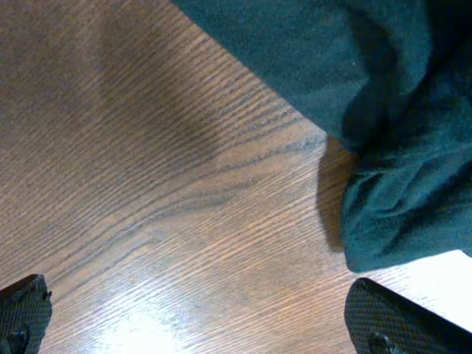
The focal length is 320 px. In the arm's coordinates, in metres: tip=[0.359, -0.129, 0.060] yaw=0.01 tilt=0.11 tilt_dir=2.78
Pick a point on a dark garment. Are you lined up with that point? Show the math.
Dark garment: pixel (391, 68)
Where the gripper would land: (213, 193)
Gap right in the image ≈ 0.065 m
Gap up in the image ≈ 0.061 m
Image right, in the arm's axes = (cos(yaw), sin(yaw)) = (cos(0.01), sin(0.01)) = (1.000, 0.010)
Image up, in the arm's axes = (-sin(yaw), cos(yaw)) = (-0.010, 1.000)
Move = gap right * image right + gap up * image up = 0.065 * (1.000, 0.010) + 0.061 * (-0.010, 1.000) = (0.064, 0.062) m
New position = tip + move = (0.359, -0.129) + (0.064, 0.062) = (0.423, -0.067) m
Length of the move = sqrt(0.064^2 + 0.062^2) = 0.089 m
Lined up (within 0.02 m)? 0.089 >= 0.02, so no
